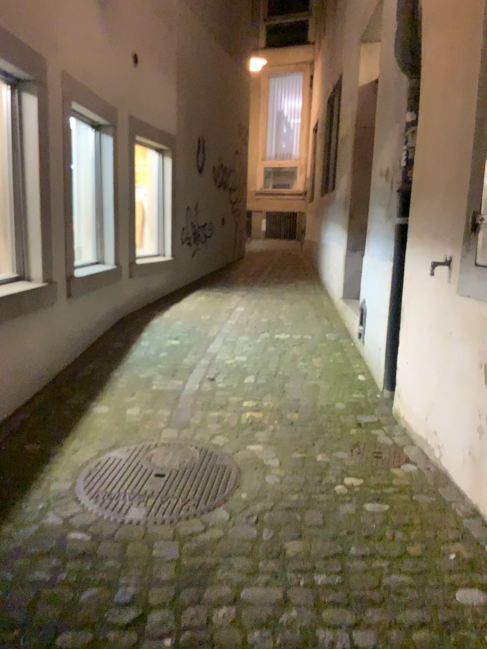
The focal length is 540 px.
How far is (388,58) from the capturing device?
3391mm

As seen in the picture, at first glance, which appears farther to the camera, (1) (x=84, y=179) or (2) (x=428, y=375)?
(1) (x=84, y=179)

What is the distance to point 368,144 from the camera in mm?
4062

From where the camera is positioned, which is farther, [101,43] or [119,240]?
[119,240]

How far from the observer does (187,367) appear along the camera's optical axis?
379cm

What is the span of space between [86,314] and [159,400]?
1.20 m

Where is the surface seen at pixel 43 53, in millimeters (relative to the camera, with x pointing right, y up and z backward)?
(-1158, 1534, -3145)

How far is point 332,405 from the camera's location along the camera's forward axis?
3.18 m

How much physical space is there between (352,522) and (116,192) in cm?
368

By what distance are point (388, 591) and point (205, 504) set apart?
765 millimetres

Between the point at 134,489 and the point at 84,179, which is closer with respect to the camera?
the point at 134,489

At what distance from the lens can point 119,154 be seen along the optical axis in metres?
4.83

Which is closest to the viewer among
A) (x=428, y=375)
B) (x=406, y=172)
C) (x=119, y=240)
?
(x=428, y=375)

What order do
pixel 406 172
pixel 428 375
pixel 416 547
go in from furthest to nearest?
pixel 406 172 → pixel 428 375 → pixel 416 547

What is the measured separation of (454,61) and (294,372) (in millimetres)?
2095

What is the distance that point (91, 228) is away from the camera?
14.8 ft

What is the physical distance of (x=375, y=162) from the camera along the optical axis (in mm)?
3701

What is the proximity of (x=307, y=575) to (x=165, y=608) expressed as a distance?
47cm

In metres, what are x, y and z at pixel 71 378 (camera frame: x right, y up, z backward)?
(-1.11, -0.39, -3.51)

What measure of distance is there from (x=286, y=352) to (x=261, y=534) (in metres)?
2.22

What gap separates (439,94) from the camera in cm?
243

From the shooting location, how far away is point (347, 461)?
2.54 meters

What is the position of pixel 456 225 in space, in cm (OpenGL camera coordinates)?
(93, 40, -234)
